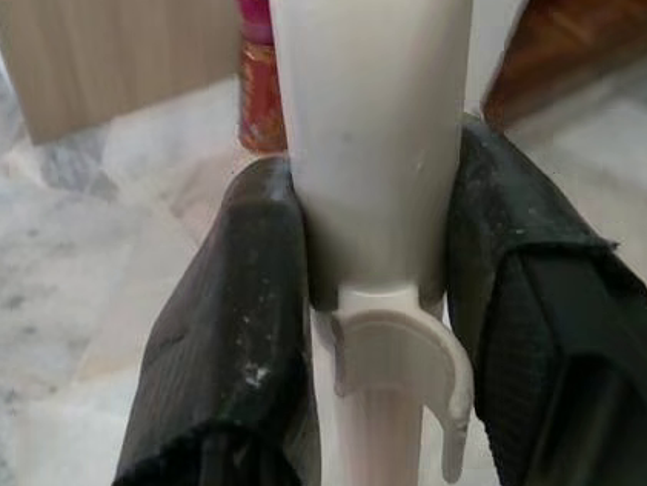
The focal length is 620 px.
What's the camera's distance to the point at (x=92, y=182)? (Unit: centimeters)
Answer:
Maybe 103.8 centimeters.
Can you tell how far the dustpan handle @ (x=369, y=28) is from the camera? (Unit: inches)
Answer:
The camera is 2.4 inches from the dustpan handle @ (x=369, y=28).
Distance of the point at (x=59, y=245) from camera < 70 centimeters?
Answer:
no
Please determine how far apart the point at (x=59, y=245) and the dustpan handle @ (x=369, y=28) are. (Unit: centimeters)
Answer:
The distance is about 98.6 centimeters.
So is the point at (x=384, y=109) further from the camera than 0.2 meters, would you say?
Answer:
no
